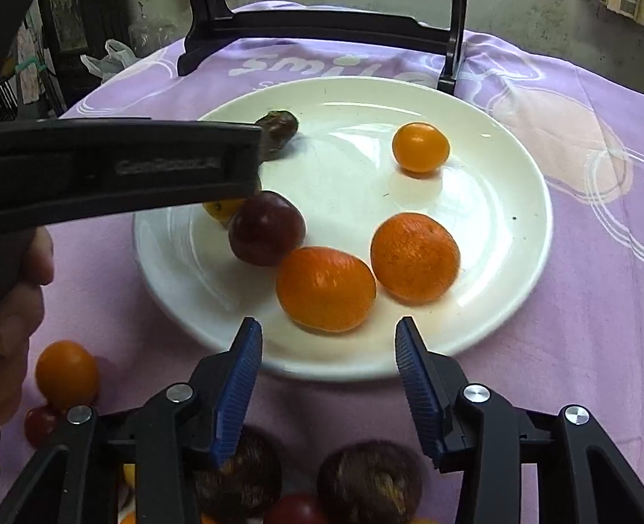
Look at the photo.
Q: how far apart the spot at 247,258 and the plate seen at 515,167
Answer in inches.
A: 7.0 in.
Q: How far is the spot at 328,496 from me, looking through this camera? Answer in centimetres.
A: 10.7 cm.
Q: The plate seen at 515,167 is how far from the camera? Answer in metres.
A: 0.201 m.
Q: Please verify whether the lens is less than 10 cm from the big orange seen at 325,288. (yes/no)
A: No.
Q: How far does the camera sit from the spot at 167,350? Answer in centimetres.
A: 17.1 cm.
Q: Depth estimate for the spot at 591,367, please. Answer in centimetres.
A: 14.3 cm.
